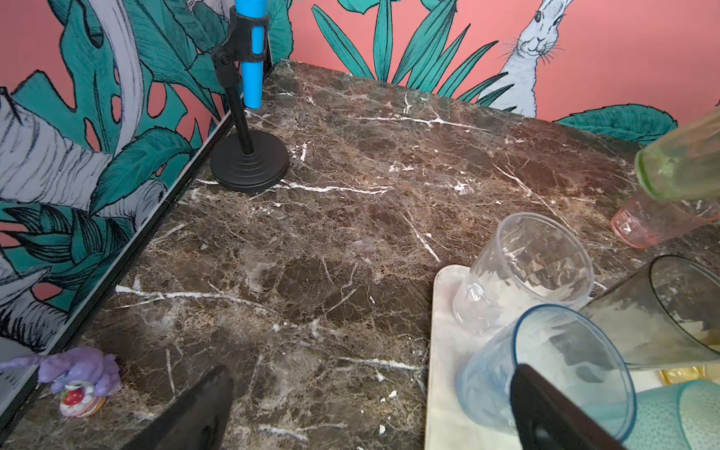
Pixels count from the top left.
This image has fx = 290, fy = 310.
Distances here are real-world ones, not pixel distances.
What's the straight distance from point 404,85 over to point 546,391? 25.0 inches.
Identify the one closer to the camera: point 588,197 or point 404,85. Point 588,197.
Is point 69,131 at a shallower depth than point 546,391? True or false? False.
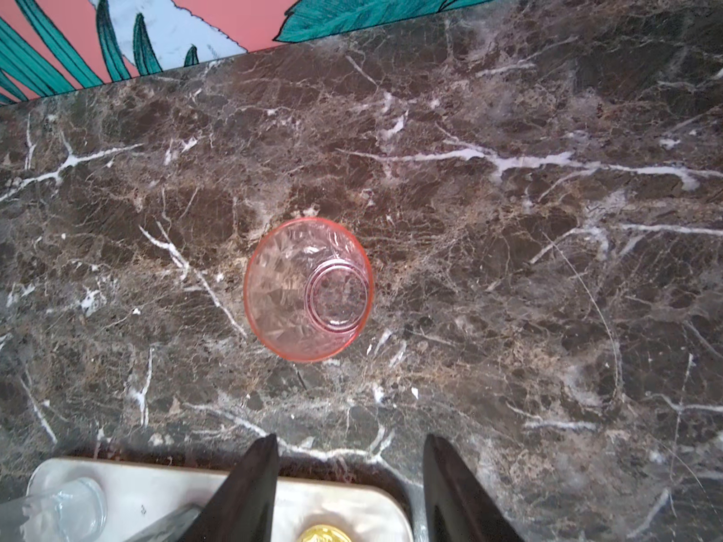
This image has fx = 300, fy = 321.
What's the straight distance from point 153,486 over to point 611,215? 17.9 inches.
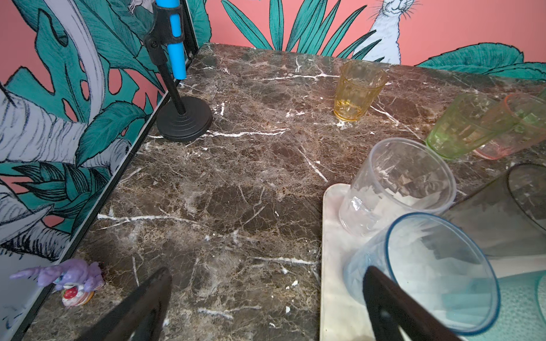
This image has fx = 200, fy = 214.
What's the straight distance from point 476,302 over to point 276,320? 7.9 inches.
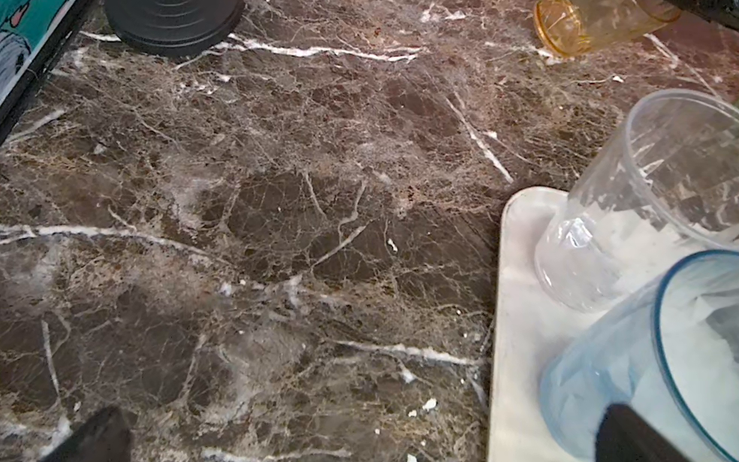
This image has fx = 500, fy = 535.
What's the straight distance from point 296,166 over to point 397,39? 6.0 inches.
